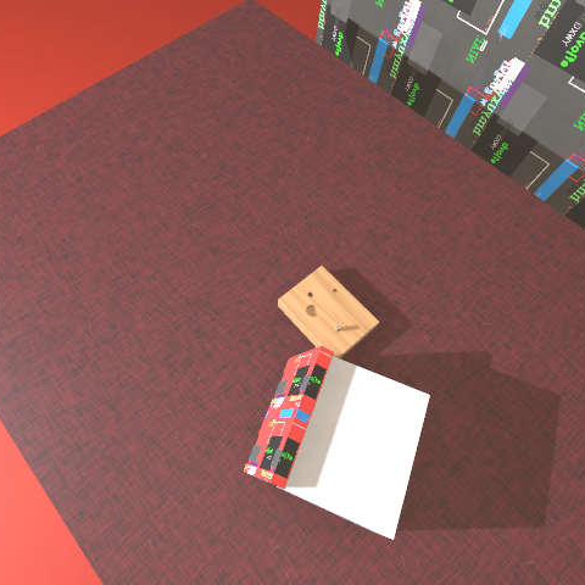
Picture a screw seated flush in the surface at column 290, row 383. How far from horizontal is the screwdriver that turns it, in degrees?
18
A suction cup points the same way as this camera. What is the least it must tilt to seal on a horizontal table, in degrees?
25
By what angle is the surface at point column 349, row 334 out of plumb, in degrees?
90
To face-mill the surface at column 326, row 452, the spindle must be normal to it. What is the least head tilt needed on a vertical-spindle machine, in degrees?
0
